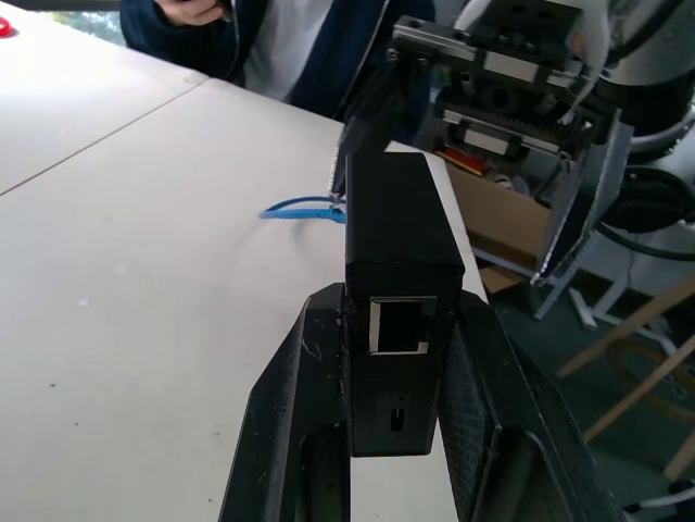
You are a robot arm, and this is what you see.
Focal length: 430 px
What distance is point (67, 358) from the camera at (inches)? Number only.
Answer:
8.6
Is it the case that point (116, 253) is closer to the camera than point (2, 39)? Yes or no?
Answer:
yes
Compare point (440, 382) with point (496, 156): which one is closer to the camera?
Answer:
point (440, 382)
From the camera's viewpoint, is point (248, 436) closer in than point (151, 76)? Yes or no?
Answer:
yes
How far off is point (116, 253) from point (440, 382) (inches)? Number only.
Answer:
10.7
Taking depth into account, what's the distance between point (67, 358) and point (151, 76) (inches)? Number only.
Answer:
19.9
